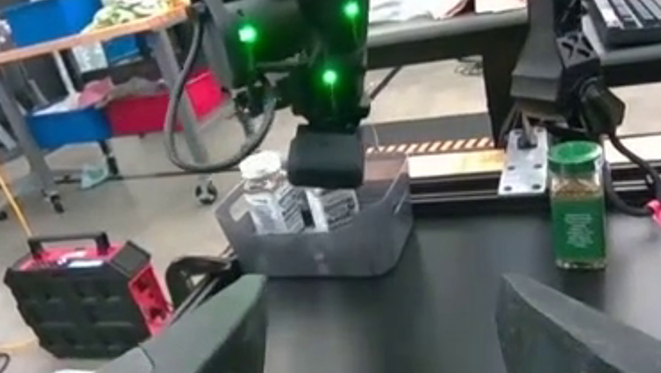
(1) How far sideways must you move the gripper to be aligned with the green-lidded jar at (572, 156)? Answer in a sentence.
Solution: The left-right offset of the green-lidded jar at (572, 156) with respect to the end effector is 192 mm right.
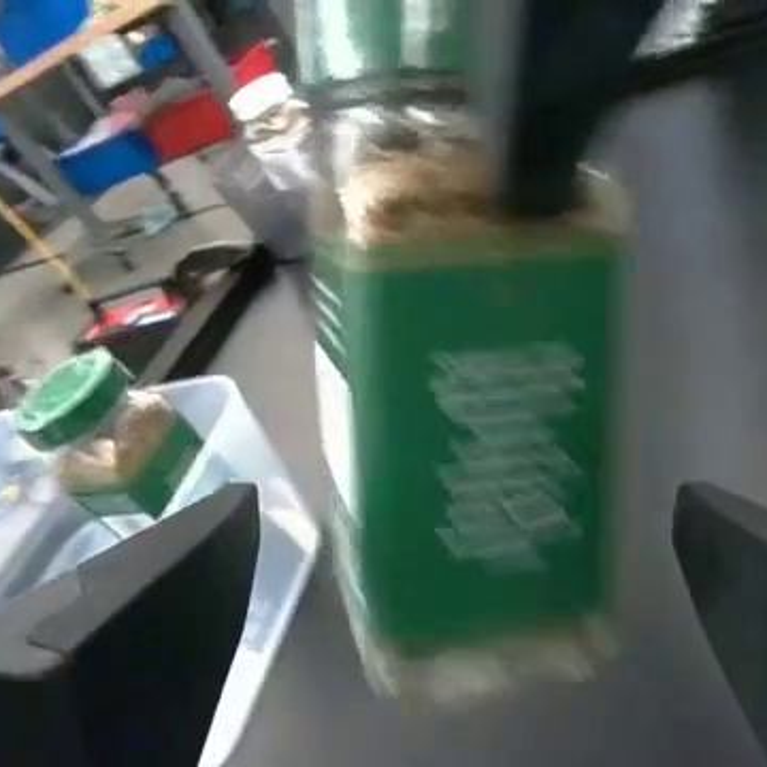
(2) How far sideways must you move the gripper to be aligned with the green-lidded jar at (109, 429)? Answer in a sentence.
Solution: The left-right offset of the green-lidded jar at (109, 429) with respect to the end effector is 124 mm left.
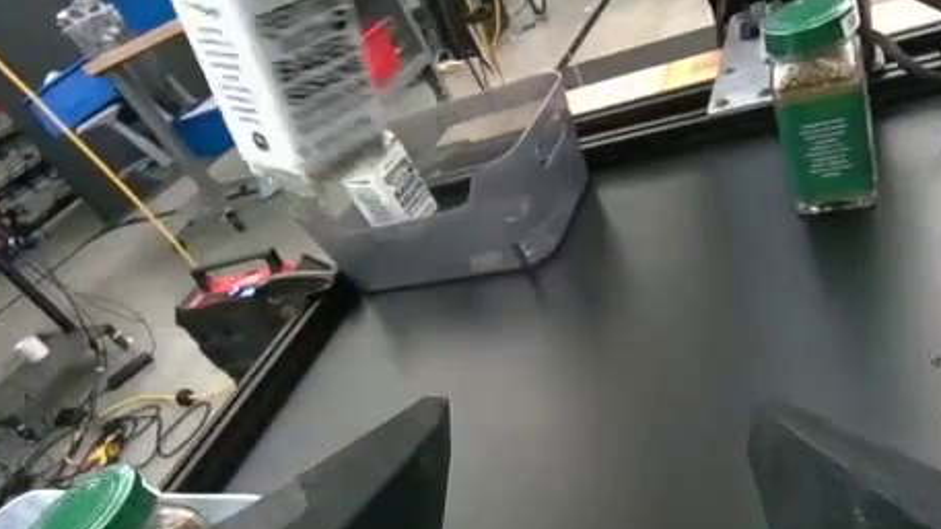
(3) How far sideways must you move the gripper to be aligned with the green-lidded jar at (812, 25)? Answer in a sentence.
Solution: The left-right offset of the green-lidded jar at (812, 25) with respect to the end effector is 115 mm right.
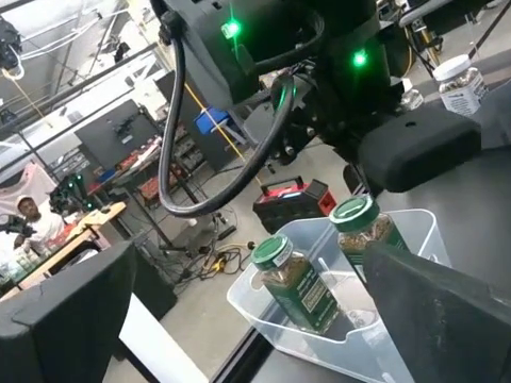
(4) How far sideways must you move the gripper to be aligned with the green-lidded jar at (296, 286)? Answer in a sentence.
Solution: The left-right offset of the green-lidded jar at (296, 286) with respect to the end effector is 65 mm right.
